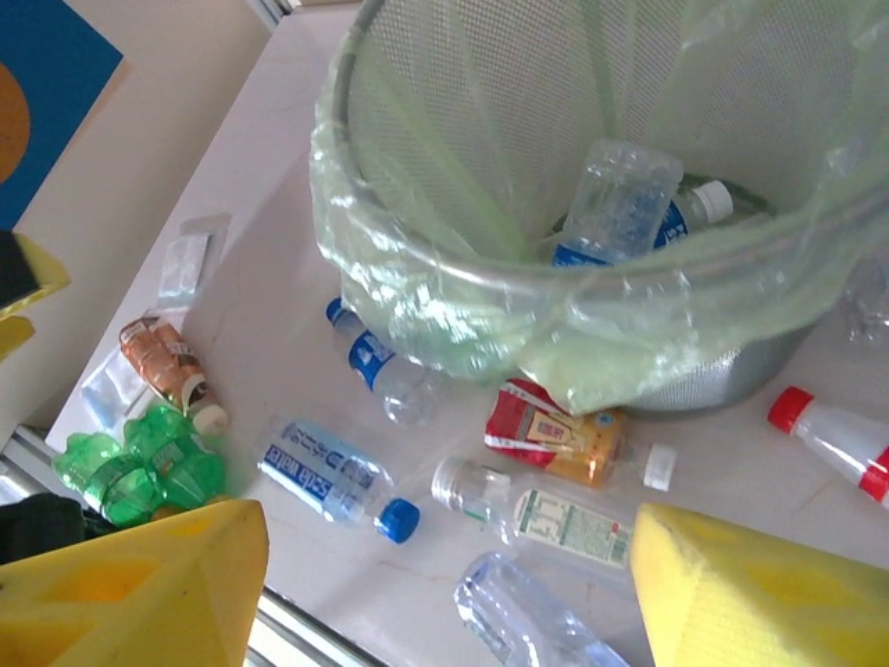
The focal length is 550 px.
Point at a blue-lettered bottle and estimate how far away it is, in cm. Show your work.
Position in the image: (307, 459)
Edge pixels: (316, 512), (360, 451)
Span in pixels = √((360 - 316)² + (512 - 451)²) = 75 px
Physical span ≈ 5.9 cm
Depth = focal length · physical span / span in pixels = 550 · 5.9 / 75 = 43.3 cm
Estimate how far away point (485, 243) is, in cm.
39.0
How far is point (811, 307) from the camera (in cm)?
17.2
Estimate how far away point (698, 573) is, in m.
0.071
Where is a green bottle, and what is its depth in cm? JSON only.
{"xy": [113, 478], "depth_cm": 53.2}
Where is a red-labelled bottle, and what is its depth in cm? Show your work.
Position in the image: (850, 441)
Edge pixels: (827, 461), (860, 415)
Span in pixels = √((860 - 827)² + (461 - 415)²) = 57 px
Physical span ≈ 3.5 cm
Depth = focal length · physical span / span in pixels = 550 · 3.5 / 57 = 33.8 cm
